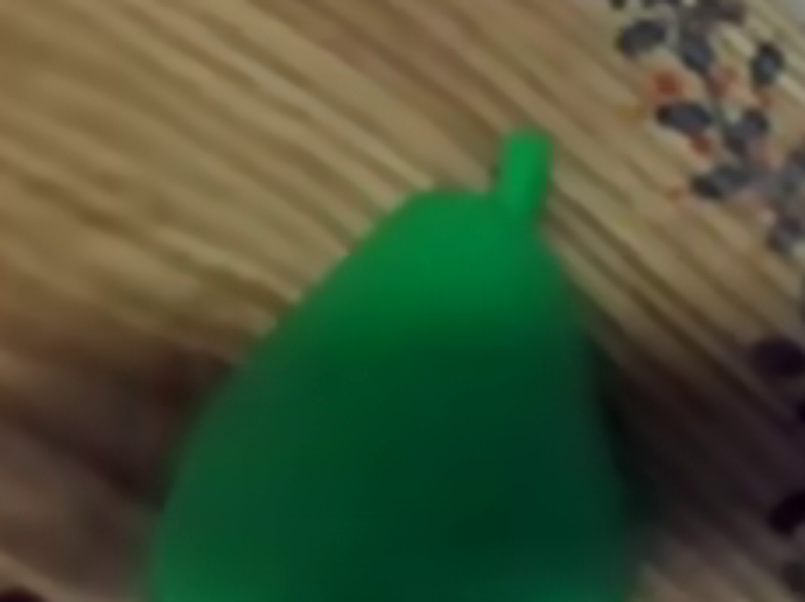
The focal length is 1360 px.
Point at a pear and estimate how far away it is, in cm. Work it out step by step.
Location: (393, 565)
Edges: (155, 539), (610, 444)
Apparent span = √((610 - 155)² + (539 - 444)²) = 465 px
True span ≈ 6.1 cm
Depth = focal length × true span / apparent span = 1360 × 6.1 / 465 = 17.8 cm
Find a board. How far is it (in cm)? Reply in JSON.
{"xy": [229, 12], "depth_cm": 21.7}
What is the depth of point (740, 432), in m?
0.212
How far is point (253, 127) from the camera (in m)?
0.219
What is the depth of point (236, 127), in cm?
21.9
